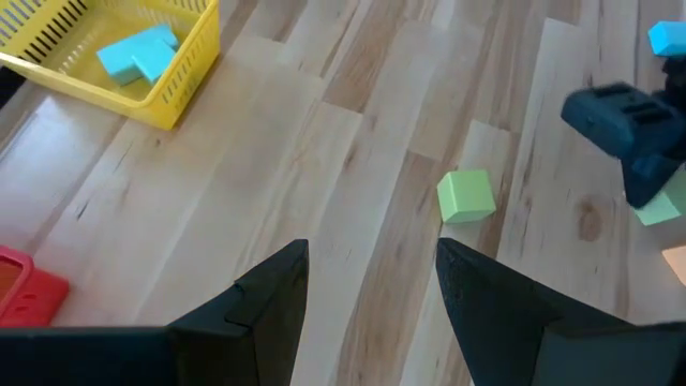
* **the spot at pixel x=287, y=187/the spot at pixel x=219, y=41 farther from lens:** the spot at pixel x=219, y=41
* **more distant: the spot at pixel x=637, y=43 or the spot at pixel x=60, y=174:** the spot at pixel x=637, y=43
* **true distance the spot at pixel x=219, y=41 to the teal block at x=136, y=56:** 3 in
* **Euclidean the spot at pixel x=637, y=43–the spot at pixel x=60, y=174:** 21 in
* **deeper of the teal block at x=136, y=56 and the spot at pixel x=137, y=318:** the teal block at x=136, y=56
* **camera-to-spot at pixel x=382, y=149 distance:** 11 in
